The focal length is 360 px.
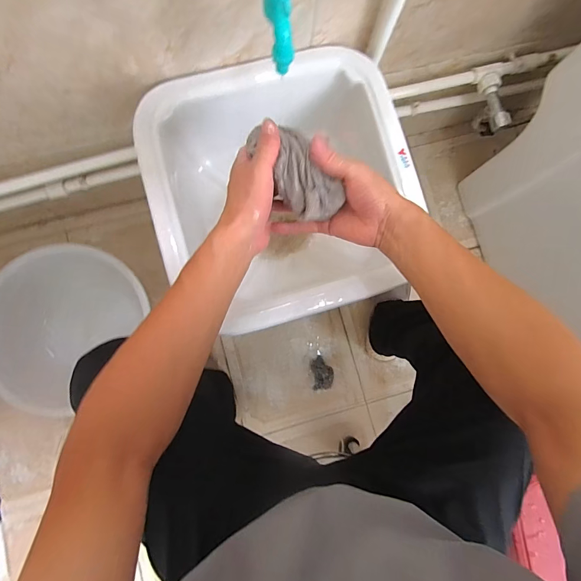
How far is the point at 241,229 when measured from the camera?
0.354 metres

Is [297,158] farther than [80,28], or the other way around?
[80,28]

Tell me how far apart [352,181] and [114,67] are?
380mm

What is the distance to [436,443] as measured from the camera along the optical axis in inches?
17.36

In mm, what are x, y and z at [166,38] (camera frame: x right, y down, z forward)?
(-164, -332, 470)

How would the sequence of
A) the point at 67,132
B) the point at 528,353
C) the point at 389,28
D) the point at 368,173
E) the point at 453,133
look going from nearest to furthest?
the point at 528,353
the point at 368,173
the point at 389,28
the point at 67,132
the point at 453,133

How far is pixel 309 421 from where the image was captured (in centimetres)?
86.4

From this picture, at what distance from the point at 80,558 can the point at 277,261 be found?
20.81 inches

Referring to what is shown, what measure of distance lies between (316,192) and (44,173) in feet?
1.852

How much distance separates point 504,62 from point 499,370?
0.677 metres

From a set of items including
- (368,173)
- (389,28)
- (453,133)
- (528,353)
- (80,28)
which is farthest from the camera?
(453,133)

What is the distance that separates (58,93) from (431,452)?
0.699 m

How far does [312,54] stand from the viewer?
56.5cm

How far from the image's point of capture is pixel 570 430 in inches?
10.79

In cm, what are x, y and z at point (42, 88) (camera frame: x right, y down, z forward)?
(-34.2, -27.9, 49.1)

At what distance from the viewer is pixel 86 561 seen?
0.249 metres

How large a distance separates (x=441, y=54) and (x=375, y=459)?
701mm

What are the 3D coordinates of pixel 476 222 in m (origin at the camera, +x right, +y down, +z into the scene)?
(0.470, -0.170, 0.899)

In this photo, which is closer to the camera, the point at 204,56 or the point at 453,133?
the point at 204,56

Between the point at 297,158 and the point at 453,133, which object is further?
the point at 453,133

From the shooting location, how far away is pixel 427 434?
1.489 feet

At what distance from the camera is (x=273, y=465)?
81.9 cm

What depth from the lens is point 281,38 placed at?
36.2 centimetres
